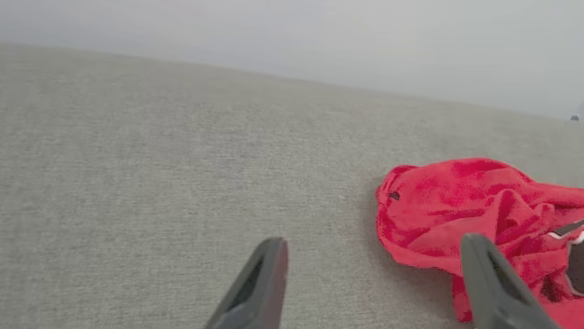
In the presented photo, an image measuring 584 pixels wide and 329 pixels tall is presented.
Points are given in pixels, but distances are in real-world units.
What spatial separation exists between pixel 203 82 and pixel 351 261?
0.17 m

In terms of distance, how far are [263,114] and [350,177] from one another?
79 mm

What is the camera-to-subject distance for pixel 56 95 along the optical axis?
0.30m

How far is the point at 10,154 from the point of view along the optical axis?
0.848ft

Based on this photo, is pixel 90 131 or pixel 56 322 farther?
pixel 90 131

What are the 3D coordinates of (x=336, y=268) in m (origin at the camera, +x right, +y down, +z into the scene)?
(0.023, 0.055, 0.228)

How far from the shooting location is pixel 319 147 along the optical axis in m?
0.29

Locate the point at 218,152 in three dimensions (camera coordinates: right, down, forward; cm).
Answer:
(-4.3, -0.7, 27.8)

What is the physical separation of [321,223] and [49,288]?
0.13m

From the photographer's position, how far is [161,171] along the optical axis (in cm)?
26.0

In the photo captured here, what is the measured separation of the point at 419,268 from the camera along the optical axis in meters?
0.23

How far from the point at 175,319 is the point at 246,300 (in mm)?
130

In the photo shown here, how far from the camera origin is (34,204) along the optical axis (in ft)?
0.77

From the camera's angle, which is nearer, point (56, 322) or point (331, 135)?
point (56, 322)

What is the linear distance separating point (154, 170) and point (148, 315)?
0.286ft

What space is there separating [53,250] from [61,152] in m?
0.07

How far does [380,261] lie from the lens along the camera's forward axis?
0.23 metres

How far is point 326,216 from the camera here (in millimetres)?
250

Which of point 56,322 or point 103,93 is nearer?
point 56,322

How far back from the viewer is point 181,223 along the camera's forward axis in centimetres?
23.6

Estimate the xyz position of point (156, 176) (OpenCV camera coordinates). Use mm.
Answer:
(-73, 7, 258)
